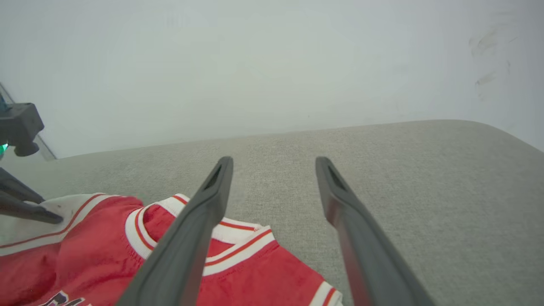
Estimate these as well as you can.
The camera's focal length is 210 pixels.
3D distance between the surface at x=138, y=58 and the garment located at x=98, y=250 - 0.53 m
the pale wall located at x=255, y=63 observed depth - 0.52 m
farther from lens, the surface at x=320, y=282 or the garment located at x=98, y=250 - the garment located at x=98, y=250
